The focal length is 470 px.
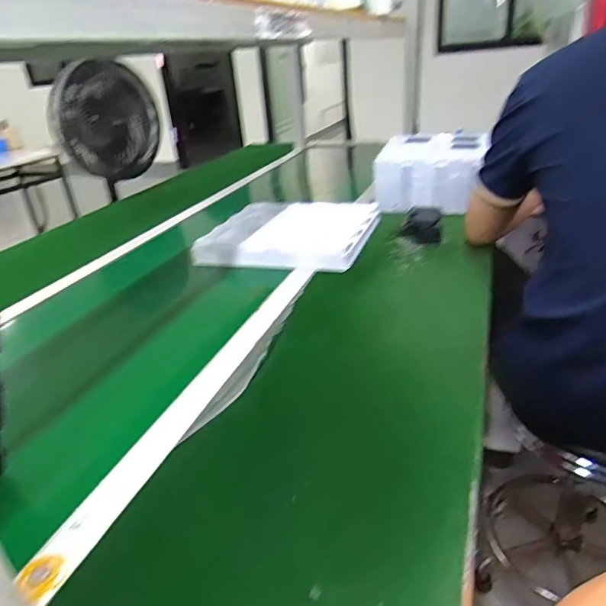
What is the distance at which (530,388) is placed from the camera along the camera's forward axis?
0.734 metres

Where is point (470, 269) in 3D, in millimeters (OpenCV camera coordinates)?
(272, -54, 768)

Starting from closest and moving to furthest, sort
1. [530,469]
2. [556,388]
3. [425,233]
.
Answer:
[556,388] < [425,233] < [530,469]

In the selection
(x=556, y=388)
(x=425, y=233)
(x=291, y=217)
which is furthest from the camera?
(x=291, y=217)

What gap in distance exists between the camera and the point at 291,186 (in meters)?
1.763

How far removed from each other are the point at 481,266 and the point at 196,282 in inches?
19.60

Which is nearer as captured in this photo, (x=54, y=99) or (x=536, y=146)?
(x=536, y=146)

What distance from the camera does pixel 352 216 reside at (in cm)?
96.1

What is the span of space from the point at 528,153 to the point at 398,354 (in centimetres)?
32.9

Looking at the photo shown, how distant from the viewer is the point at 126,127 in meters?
1.402

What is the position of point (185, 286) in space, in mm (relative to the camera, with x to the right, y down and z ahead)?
(-216, -30, 873)

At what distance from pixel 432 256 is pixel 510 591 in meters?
0.683

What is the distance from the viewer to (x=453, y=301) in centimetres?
70.7

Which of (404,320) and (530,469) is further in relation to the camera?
(530,469)

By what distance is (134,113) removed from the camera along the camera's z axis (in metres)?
1.417

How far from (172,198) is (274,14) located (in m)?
0.975

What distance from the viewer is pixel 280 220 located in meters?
0.998

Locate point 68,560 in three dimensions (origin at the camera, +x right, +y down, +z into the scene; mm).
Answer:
(-191, 210, 386)

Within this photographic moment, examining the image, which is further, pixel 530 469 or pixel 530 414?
pixel 530 469

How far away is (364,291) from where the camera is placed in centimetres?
78.8

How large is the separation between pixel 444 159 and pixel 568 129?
0.479 metres

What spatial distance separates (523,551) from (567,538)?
0.452ft

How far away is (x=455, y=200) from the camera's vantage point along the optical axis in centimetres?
94.9
